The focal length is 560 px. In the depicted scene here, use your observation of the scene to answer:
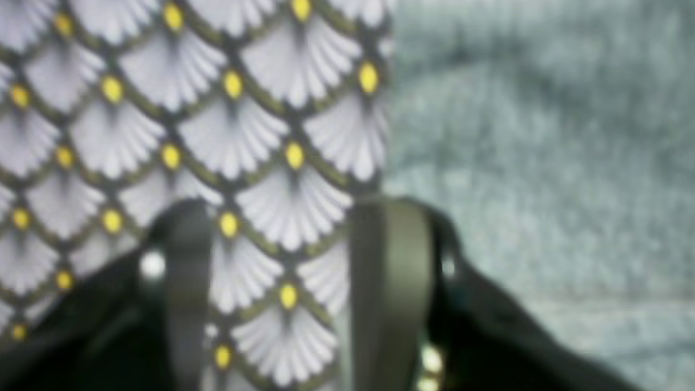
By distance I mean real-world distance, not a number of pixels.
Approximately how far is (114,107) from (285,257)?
2.80 inches

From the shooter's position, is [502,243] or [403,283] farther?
[502,243]

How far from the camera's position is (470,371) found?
8.5cm

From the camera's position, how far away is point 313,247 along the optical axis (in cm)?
15.6

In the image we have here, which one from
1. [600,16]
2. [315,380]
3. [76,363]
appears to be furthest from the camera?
[315,380]

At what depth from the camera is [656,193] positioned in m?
0.13

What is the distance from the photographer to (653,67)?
0.12 metres

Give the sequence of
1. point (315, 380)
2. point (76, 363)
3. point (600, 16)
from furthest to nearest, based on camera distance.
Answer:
1. point (315, 380)
2. point (600, 16)
3. point (76, 363)

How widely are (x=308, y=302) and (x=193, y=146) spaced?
0.06 m

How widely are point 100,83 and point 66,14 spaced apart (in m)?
0.02

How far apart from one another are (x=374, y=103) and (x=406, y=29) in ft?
0.11

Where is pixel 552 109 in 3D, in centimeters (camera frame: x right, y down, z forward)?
(4.3, -1.7, 12.6)

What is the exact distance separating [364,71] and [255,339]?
0.08 m

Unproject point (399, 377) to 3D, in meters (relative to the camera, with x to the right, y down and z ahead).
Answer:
(0.009, 0.032, 0.096)

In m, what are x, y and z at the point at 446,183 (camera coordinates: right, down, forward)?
(0.022, -0.002, 0.133)

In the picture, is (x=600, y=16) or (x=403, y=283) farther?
(x=600, y=16)

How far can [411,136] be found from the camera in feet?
0.43

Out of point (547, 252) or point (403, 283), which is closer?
point (403, 283)

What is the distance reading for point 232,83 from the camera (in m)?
0.16

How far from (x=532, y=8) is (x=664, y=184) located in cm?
4.7

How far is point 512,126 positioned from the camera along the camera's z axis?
12.8 centimetres

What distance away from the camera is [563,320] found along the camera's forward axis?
0.432 ft

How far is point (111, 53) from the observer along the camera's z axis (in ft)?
0.56
